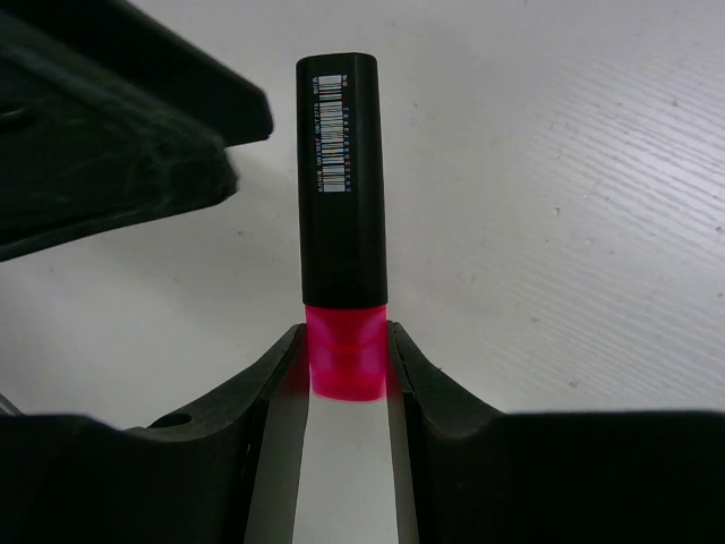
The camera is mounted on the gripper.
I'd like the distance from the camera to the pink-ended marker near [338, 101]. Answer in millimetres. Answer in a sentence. The z-distance from the camera to the pink-ended marker near [338, 101] is 124 mm.
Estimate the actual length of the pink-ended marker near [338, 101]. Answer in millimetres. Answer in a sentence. The longest visible dimension of the pink-ended marker near [338, 101] is 101 mm.
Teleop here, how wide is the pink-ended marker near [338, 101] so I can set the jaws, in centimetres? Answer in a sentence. A grasp on the pink-ended marker near [338, 101] requires a jaw opening of about 2.5 cm.
